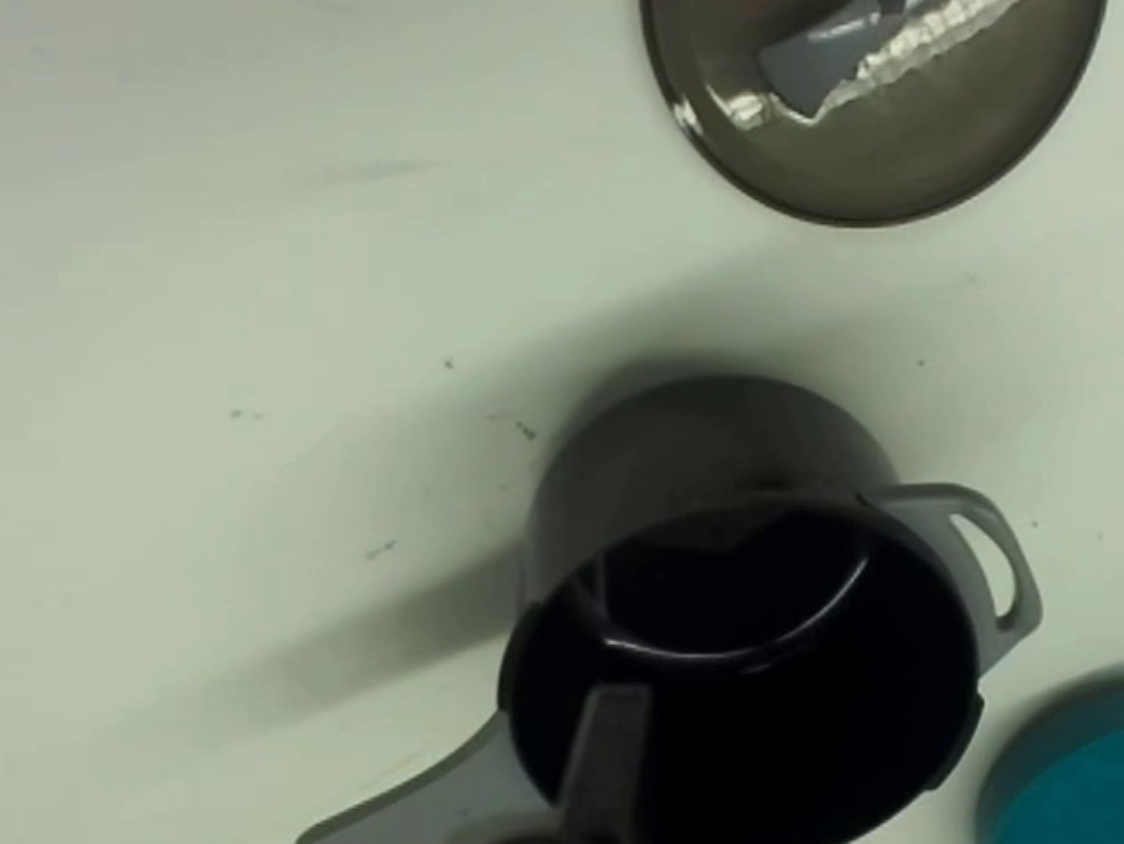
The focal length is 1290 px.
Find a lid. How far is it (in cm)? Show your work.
Pixel: (897, 152)
Edge pixels: (657, 80), (1080, 80)
Size in pixels = 1080 - 657 = 423 px
Actual size ≈ 10.7 cm
Depth = focal length × actual size / size in pixels = 1290 × 10.7 / 423 = 32.6 cm
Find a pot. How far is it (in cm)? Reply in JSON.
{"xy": [771, 710], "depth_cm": 38.1}
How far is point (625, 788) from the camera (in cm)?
13.2
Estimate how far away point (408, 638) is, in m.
0.395
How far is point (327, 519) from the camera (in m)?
0.372
